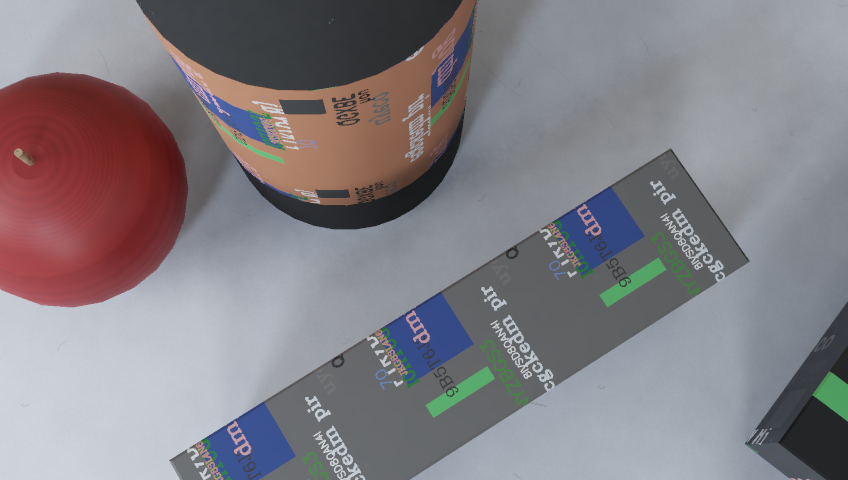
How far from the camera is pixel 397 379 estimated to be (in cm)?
30.3

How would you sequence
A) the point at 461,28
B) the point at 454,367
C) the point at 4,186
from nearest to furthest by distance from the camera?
the point at 461,28, the point at 454,367, the point at 4,186

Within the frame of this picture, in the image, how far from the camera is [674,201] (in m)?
0.313

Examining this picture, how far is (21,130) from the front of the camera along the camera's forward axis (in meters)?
0.332

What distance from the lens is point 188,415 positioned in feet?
1.266

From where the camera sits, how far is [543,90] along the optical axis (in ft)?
1.345

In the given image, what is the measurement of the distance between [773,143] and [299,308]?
0.188 m

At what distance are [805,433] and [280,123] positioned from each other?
0.198m

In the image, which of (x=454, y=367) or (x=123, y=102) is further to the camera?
(x=123, y=102)

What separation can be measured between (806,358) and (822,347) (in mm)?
11

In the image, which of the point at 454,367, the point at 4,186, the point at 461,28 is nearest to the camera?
the point at 461,28

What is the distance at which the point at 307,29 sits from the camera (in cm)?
21.3

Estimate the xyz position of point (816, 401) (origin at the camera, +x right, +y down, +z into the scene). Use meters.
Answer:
(0.127, 0.052, 0.349)

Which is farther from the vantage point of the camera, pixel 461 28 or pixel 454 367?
pixel 454 367

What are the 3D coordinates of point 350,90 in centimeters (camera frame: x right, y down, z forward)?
(-1.7, -3.5, 25.2)

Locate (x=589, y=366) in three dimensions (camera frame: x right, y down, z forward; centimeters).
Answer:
(6.0, 4.6, 38.9)

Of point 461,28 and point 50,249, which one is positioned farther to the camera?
point 50,249

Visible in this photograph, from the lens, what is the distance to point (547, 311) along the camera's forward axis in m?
0.307

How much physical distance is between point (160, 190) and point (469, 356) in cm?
11.8

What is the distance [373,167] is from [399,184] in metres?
0.033

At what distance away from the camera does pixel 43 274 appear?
0.337m

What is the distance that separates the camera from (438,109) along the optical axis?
30.9cm

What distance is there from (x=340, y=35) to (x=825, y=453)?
22.2cm
